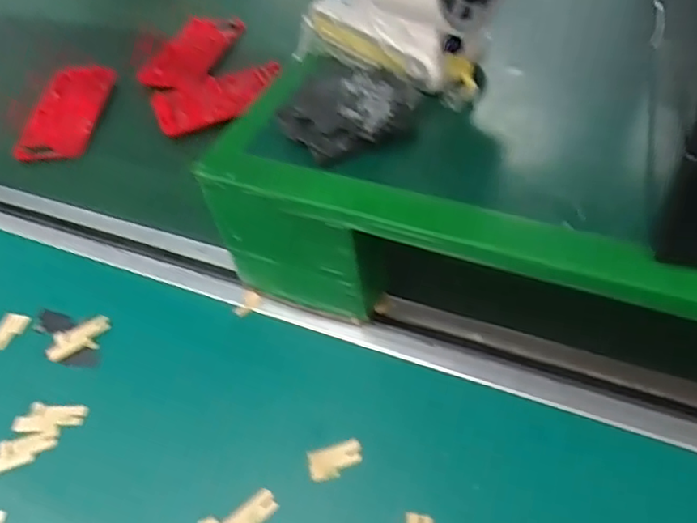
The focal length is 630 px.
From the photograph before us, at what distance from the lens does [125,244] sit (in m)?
0.456

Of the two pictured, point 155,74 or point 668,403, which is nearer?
point 668,403

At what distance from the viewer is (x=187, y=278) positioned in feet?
1.433

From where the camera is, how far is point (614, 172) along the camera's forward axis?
0.497 metres

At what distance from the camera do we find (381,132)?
31.9 cm

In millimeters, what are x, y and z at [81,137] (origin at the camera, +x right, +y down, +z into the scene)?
(-233, -108, 547)

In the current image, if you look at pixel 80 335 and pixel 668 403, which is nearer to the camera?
pixel 668 403

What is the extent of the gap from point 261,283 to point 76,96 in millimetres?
319

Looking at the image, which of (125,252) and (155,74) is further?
(155,74)

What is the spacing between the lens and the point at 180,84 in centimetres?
56.9

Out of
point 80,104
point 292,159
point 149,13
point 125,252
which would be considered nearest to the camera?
point 292,159

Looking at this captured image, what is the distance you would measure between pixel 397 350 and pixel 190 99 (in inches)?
12.18

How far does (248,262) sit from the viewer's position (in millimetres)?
388

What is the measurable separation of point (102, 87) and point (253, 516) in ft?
1.414

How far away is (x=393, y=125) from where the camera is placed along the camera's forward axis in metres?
0.323

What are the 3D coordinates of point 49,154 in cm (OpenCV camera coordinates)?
(-25.6, -9.2, 53.8)

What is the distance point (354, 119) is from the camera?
325mm

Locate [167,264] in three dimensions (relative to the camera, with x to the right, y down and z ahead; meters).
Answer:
(-0.128, 0.002, 0.444)

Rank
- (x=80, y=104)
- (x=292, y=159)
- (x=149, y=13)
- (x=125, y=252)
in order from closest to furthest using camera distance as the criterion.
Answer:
1. (x=292, y=159)
2. (x=125, y=252)
3. (x=80, y=104)
4. (x=149, y=13)

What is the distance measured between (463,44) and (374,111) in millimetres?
67

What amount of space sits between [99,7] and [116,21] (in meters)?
0.032

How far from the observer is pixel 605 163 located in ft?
1.652

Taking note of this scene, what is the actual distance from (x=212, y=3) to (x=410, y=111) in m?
0.557
